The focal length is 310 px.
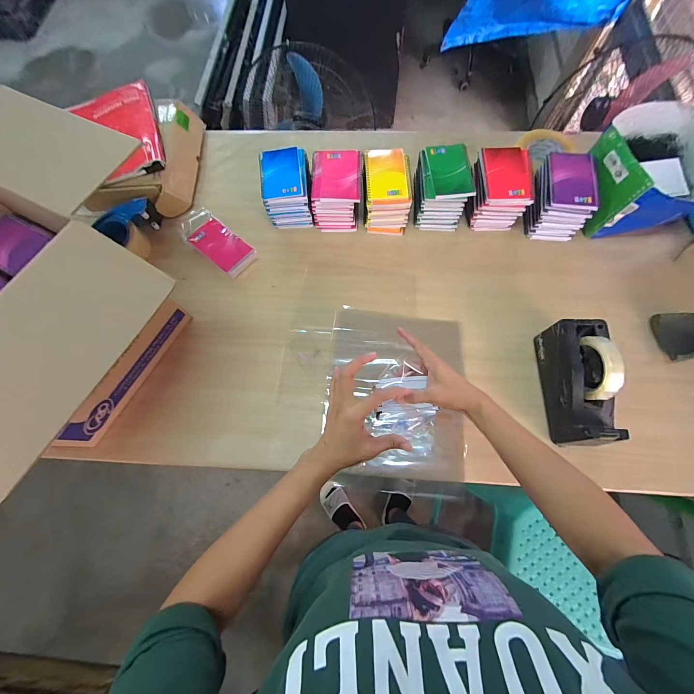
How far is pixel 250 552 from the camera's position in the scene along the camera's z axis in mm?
351

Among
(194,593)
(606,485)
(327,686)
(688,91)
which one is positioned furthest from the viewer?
(688,91)

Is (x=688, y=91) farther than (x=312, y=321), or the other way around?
(x=688, y=91)

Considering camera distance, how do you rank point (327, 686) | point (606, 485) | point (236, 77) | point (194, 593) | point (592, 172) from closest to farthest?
point (327, 686)
point (194, 593)
point (606, 485)
point (592, 172)
point (236, 77)

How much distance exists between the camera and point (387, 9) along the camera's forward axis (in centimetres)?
180.8

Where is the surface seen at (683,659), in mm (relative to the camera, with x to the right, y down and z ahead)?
(224, 208, 205)

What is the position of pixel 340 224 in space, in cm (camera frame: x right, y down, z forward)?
(-1.4, -29.2, 73.7)

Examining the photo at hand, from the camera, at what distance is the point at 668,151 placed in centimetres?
70.4

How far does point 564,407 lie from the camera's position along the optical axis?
1.760 ft

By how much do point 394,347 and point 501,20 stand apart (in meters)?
1.83

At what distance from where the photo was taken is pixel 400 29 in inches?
74.32

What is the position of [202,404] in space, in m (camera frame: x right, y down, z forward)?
(-0.294, 0.118, 0.627)

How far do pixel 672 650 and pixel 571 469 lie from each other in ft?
0.56

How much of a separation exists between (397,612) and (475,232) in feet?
2.47

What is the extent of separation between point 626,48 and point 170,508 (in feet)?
9.88

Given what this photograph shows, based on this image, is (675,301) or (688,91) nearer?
(675,301)

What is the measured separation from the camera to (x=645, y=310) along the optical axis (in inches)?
26.07

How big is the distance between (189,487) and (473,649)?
1.69 m

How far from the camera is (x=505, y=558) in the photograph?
2.503ft

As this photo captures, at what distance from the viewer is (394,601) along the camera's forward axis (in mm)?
214

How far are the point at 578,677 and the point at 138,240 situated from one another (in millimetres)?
958

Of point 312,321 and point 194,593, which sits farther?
point 312,321

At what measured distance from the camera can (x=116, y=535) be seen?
1.57 m
